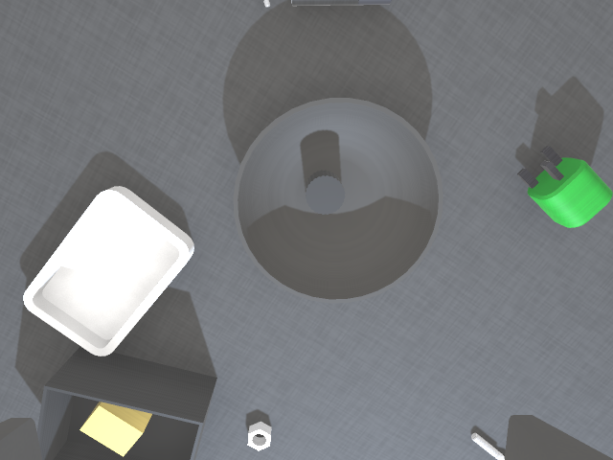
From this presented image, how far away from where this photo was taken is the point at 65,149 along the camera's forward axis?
33.0cm

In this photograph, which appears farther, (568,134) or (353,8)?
(568,134)

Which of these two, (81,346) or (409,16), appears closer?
(409,16)

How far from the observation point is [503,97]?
32.2cm

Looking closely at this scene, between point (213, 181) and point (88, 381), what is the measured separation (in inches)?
6.88

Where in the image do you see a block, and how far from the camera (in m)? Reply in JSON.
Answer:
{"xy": [116, 426], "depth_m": 0.354}

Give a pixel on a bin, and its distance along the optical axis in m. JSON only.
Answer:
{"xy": [127, 391], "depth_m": 0.336}

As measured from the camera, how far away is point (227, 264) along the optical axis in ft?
1.163

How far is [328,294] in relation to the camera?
1.063ft

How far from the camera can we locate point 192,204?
0.342 m

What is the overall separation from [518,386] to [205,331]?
0.270m

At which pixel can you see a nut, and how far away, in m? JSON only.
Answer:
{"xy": [258, 441], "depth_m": 0.394}

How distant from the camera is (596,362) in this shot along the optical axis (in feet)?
1.249

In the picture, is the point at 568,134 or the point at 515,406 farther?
the point at 515,406

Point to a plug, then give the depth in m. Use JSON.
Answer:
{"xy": [567, 189], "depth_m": 0.302}

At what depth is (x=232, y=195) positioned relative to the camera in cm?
34.0

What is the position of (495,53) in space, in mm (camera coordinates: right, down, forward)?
(132, -123, 314)

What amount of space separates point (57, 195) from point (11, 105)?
0.227 feet

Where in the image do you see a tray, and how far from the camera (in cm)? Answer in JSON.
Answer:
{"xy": [108, 270], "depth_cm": 35.2}

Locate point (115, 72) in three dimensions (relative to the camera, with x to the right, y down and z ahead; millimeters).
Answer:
(-134, -110, 316)

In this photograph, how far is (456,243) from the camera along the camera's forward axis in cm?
35.2

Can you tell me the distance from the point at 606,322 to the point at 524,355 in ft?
0.232
